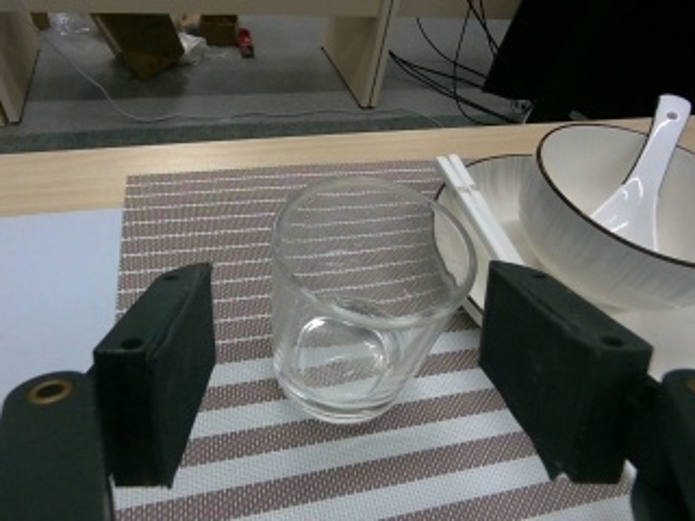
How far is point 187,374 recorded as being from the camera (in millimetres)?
83

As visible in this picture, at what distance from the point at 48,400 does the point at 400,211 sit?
0.496ft

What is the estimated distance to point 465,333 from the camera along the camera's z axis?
0.838 feet

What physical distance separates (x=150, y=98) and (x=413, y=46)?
48.31 inches

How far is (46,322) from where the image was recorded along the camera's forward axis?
0.216 meters

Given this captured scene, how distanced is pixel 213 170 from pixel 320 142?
0.324 ft

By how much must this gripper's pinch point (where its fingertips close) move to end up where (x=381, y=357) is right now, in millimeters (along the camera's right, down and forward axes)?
(10, 25, 48)

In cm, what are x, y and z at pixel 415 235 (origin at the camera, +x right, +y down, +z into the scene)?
(2.7, -1.0, 19.4)

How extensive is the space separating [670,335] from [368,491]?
191mm

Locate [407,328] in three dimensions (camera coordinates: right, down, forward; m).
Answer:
(0.018, 0.021, 0.148)

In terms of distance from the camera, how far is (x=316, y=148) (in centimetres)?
39.3

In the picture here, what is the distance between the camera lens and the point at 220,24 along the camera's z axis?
1.888 m

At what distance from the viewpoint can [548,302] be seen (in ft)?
0.284

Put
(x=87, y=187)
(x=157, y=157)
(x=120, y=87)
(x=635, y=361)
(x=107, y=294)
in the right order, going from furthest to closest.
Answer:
(x=120, y=87) → (x=157, y=157) → (x=87, y=187) → (x=107, y=294) → (x=635, y=361)

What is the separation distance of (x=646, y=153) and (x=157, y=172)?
31.4 centimetres

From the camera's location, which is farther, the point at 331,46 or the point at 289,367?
the point at 331,46

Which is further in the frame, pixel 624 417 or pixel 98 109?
pixel 98 109

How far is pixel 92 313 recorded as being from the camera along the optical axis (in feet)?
0.735

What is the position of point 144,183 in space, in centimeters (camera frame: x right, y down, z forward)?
(-13.2, -5.0, 29.6)

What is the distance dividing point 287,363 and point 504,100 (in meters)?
1.964

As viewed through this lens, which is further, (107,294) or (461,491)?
(107,294)

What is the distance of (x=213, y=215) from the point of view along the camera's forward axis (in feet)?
0.934

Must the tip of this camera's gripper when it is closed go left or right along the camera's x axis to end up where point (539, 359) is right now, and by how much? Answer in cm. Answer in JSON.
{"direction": "right", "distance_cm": 3.3}

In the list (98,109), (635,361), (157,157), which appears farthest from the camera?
(98,109)

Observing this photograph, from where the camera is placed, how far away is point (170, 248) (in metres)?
0.261

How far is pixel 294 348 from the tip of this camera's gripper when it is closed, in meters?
0.069

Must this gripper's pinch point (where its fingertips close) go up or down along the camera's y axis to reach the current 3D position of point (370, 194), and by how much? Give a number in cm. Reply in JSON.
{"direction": "up", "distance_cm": 3.4}
